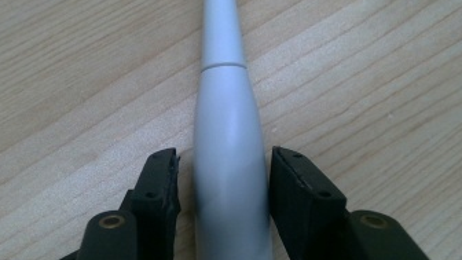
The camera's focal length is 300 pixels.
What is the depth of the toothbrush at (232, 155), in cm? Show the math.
Physical size: about 2.2 cm
Opposite edges: (194, 157), (263, 154)
Apparent size = sqrt((263 - 194)^2 + (157 - 154)^2) = 69 px
Distance = focal length * physical size / apparent size = 300 * 2.2 / 69 = 9.6 cm
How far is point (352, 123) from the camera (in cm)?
11.2
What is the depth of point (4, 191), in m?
0.11
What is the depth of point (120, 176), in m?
0.11
